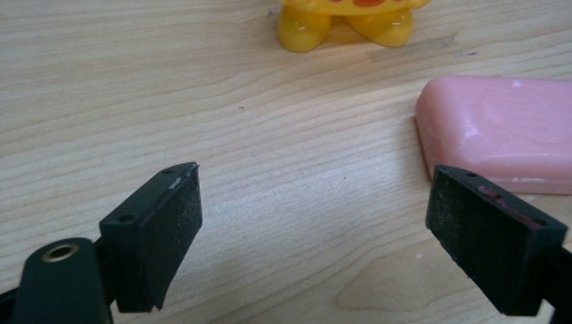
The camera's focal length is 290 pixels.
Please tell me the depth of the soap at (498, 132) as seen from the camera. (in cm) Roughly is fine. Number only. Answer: 12
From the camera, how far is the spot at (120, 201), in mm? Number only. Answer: 129
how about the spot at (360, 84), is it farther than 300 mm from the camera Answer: No.
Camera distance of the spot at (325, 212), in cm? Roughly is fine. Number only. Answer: 13
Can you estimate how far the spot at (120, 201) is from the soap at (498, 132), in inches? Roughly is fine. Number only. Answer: 6
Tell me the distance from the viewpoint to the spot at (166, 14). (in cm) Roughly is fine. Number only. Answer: 20
